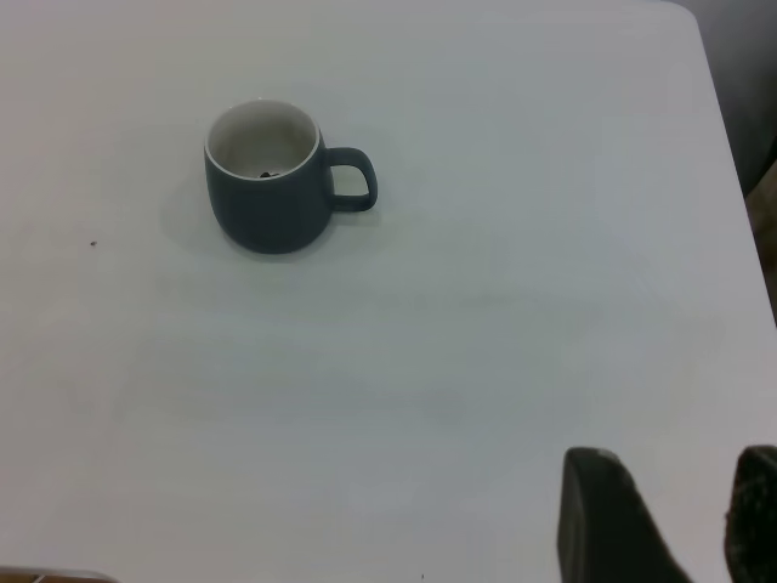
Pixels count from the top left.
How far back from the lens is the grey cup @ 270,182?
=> 488 mm
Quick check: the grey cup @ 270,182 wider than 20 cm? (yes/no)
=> no
